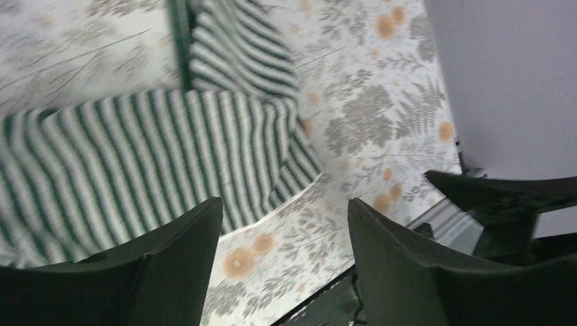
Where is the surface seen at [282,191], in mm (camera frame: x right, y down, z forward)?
(-10, 37, 413)

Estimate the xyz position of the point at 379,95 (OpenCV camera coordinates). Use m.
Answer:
(0.155, -0.122, 0.506)

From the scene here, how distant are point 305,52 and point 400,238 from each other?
38.9 cm

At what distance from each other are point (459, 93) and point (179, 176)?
1.938 feet

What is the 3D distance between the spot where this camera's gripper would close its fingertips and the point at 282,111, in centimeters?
23.8

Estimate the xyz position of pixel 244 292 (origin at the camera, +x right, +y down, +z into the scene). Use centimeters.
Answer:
(-6.2, 17.5, 40.1)

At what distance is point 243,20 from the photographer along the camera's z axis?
1.253 feet

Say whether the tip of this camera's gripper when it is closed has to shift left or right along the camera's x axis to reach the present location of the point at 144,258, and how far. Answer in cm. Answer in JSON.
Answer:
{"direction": "left", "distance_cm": 3.5}

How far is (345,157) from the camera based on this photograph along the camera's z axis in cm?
47.5

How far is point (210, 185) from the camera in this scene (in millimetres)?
371

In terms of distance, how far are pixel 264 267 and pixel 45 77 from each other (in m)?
0.336

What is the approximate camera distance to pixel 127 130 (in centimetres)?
32.2

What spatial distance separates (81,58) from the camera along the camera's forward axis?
30.2cm

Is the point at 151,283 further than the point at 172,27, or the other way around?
the point at 172,27

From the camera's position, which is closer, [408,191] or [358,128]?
[358,128]

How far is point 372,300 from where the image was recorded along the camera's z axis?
0.108 meters

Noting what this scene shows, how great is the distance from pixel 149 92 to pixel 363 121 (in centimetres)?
32.5

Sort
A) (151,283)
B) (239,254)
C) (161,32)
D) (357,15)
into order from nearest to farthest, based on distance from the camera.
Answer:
1. (151,283)
2. (161,32)
3. (239,254)
4. (357,15)

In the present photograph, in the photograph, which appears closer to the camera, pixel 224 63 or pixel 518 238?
pixel 518 238

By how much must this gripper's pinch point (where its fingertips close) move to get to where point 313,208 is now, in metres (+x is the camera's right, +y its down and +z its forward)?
(0.038, 0.046, 0.302)

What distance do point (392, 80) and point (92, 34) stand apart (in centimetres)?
44.6

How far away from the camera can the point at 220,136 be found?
0.359 m

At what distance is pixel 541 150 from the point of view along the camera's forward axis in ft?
1.792

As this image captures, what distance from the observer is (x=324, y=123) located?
454mm

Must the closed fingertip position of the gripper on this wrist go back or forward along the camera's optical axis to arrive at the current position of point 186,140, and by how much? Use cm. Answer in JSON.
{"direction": "forward", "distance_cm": 20.1}

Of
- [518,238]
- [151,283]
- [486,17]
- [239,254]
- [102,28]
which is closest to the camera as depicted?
[151,283]

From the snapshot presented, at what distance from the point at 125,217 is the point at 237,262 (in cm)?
15.1
